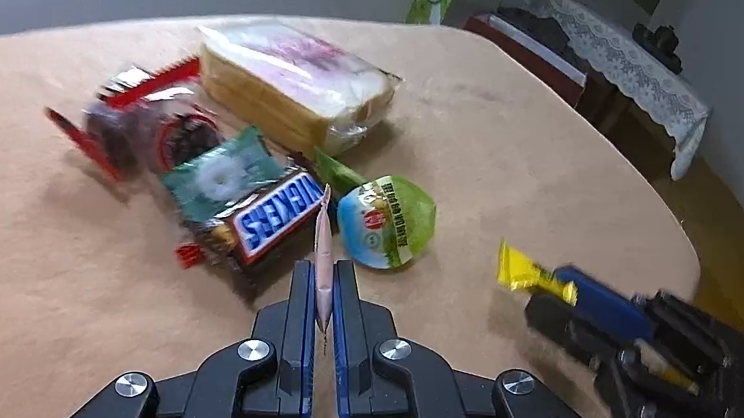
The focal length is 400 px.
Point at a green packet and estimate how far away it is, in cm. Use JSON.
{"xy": [207, 185], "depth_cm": 15.2}
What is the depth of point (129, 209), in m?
0.162
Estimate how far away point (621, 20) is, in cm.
141.8
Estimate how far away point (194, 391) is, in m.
0.066
